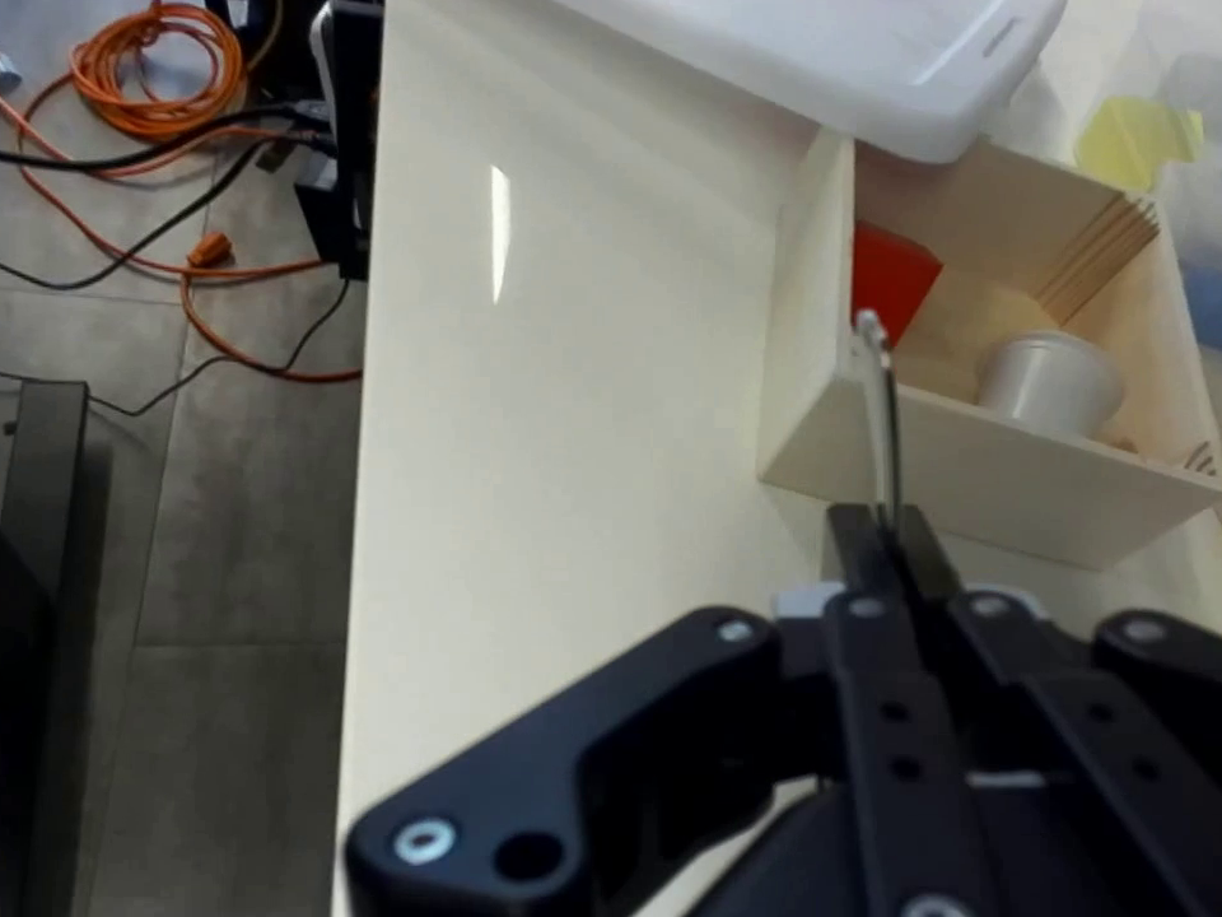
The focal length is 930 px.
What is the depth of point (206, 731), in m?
0.997
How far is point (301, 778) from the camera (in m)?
1.003
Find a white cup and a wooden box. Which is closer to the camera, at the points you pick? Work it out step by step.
White cup: pixel (1053, 380), depth ≈ 30.6 cm
Wooden box: pixel (1046, 243), depth ≈ 37.1 cm
Compare the depths: 30.6 < 37.1
Closer to the camera: white cup
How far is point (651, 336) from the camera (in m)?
0.323
